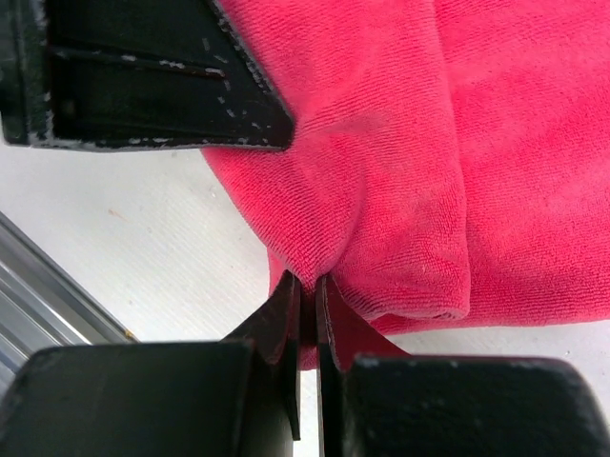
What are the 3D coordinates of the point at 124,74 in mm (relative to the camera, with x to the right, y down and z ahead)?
(-51, -43, 101)

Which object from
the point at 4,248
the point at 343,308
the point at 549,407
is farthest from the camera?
the point at 4,248

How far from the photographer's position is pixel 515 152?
14.4 cm

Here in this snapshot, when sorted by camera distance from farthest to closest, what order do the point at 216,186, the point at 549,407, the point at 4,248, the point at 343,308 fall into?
the point at 4,248 > the point at 216,186 > the point at 343,308 > the point at 549,407

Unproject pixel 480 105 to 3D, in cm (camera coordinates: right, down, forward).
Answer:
(6.4, -4.9, 14.1)

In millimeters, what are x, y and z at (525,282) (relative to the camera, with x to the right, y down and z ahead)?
(85, 19, 149)

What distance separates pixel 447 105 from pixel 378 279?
6.8 cm

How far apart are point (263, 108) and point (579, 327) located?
0.545 feet

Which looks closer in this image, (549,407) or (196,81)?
(549,407)

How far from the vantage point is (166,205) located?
19.8 cm

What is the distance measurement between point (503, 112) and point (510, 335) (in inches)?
4.01

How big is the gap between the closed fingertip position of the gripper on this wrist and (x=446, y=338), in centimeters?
8.1

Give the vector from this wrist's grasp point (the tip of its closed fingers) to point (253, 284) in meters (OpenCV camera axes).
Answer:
(-0.030, 0.008, 0.049)

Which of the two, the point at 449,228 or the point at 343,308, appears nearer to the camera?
the point at 343,308

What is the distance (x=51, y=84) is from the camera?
8.6cm

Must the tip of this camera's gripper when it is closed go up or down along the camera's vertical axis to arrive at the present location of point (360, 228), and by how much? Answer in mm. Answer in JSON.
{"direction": "up", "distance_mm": 20}

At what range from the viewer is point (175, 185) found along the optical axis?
193 mm

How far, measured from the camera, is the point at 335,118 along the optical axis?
0.135 m

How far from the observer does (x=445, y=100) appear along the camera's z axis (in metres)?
0.133

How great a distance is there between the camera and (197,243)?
19.9cm

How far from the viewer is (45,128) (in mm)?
88

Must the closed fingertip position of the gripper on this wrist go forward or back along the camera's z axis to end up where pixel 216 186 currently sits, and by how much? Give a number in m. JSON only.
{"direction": "forward", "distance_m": 0.039}

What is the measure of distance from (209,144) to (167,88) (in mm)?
22

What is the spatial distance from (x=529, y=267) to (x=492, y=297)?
1.9 cm

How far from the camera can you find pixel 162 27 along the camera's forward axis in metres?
0.101

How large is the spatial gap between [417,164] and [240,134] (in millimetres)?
64

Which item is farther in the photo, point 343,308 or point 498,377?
point 343,308
